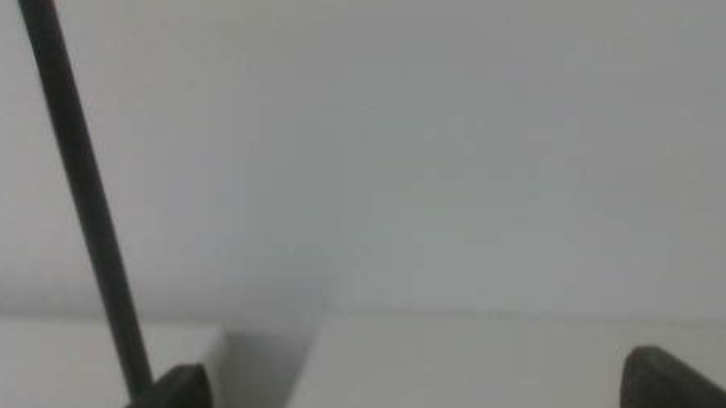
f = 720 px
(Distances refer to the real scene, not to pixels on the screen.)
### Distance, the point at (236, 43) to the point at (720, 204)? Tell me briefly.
I get 444 millimeters.

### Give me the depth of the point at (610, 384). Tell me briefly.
Somewhere near 606 millimeters.

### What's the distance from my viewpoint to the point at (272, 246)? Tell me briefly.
Around 733 millimeters.

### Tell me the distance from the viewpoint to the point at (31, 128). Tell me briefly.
It's roughly 710 millimeters from the lens.

